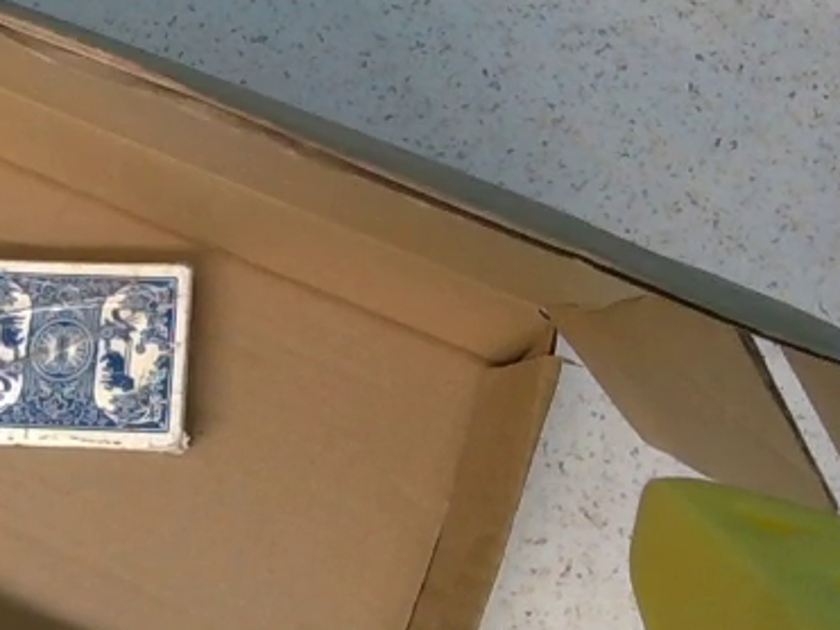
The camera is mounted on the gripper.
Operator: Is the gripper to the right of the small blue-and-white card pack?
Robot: Yes
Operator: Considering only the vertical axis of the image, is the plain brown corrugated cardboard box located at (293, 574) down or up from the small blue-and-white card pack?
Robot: down
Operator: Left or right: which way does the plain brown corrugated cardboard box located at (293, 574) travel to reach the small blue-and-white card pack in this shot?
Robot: left
